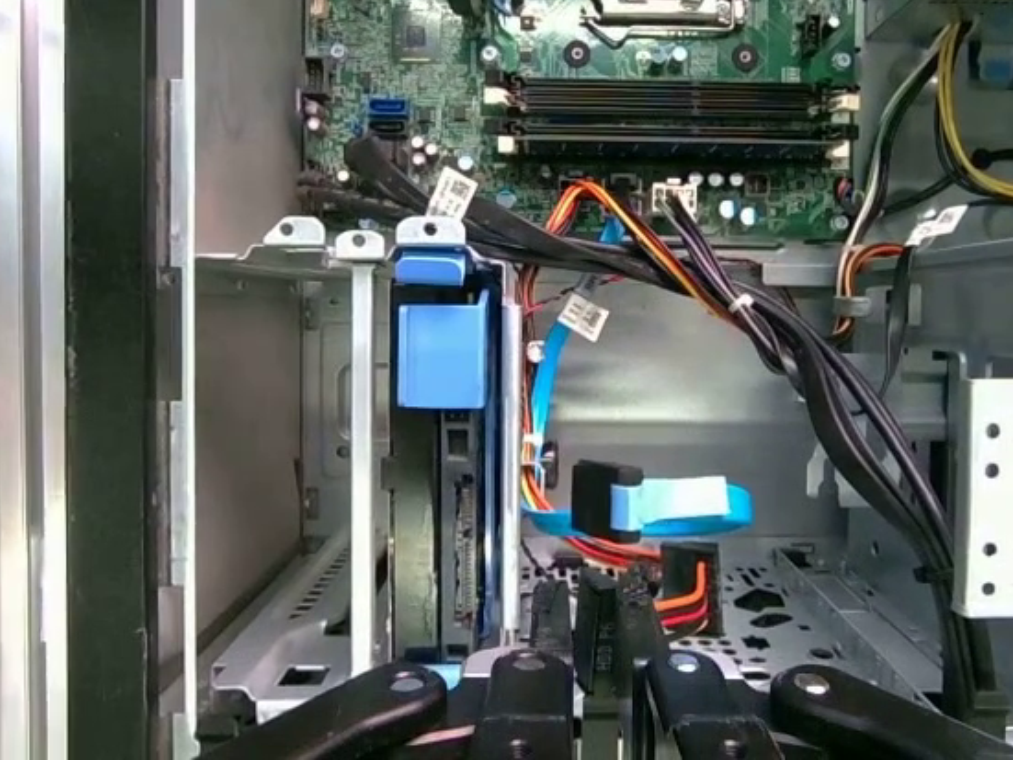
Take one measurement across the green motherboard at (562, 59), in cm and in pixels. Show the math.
True size ≈ 24.2 cm
Opposite edges: (306, 59), (853, 59)
Size in the image = 853 − 306 = 547 px
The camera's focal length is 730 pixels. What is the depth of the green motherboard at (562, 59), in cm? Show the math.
Distance from the camera = focal length × true size ÷ size in the image = 730 × 24.2 ÷ 547 = 32.3 cm
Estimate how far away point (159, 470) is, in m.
0.171
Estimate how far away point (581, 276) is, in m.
0.286
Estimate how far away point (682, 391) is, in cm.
34.5
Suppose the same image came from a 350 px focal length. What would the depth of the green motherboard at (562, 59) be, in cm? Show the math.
Distance from the camera = focal length × true size ÷ size in the image = 350 × 24.2 ÷ 547 = 15.5 cm
